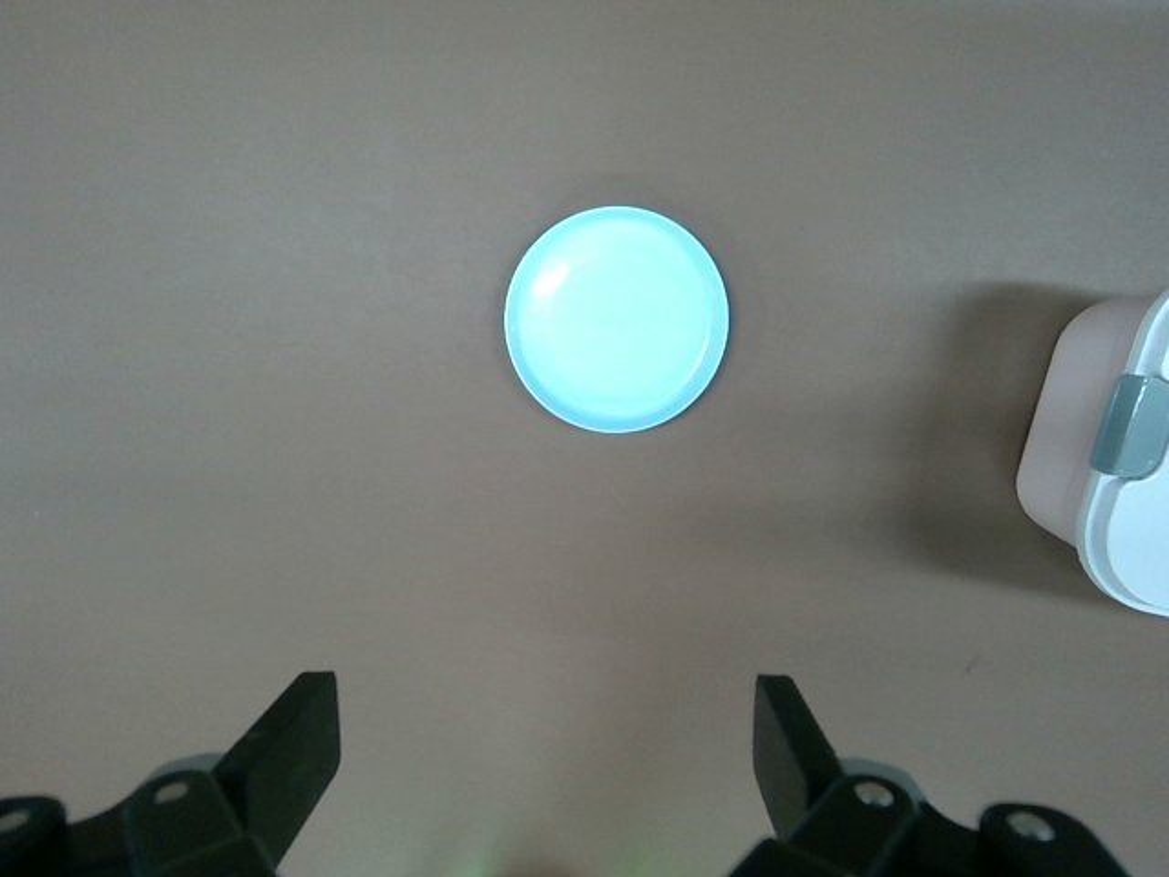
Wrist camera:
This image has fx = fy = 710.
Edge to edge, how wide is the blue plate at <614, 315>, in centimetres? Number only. 19
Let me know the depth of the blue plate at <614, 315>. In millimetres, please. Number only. 595
